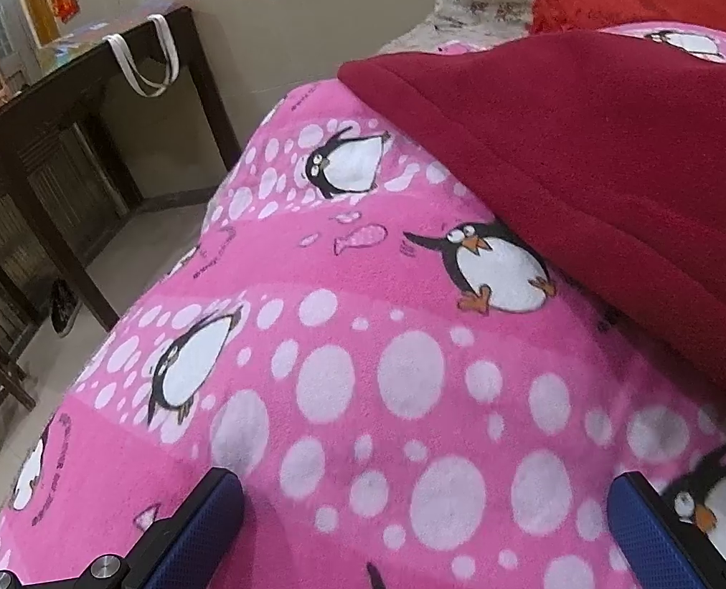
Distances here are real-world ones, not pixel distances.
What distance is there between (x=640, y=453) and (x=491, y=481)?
0.04 m

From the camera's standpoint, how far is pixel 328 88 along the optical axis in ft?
0.89

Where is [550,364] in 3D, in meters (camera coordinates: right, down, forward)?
(0.051, 0.018, 0.111)

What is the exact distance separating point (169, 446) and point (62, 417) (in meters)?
0.10

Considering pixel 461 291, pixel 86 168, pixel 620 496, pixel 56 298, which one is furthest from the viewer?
pixel 86 168

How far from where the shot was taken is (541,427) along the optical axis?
3.99 inches

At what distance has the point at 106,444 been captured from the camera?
139 millimetres

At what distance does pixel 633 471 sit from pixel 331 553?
7.6 cm

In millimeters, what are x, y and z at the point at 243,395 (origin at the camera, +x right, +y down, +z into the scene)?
(-35, 28, 123)

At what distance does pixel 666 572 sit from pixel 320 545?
79 mm

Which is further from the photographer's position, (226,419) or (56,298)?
(56,298)

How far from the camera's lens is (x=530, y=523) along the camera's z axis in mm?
88

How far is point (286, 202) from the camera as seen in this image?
25.2cm

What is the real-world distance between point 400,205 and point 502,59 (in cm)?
9.8

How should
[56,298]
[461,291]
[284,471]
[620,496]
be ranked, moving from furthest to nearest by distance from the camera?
[56,298] > [461,291] > [284,471] > [620,496]

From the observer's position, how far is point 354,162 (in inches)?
9.27

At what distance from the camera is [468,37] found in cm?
64.7

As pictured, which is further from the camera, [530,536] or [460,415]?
[460,415]

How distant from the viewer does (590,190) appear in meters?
0.12

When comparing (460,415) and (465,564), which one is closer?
(465,564)

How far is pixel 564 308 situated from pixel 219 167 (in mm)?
1785

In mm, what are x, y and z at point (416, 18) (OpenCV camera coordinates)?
(118, -776, 1056)

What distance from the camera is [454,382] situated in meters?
0.11
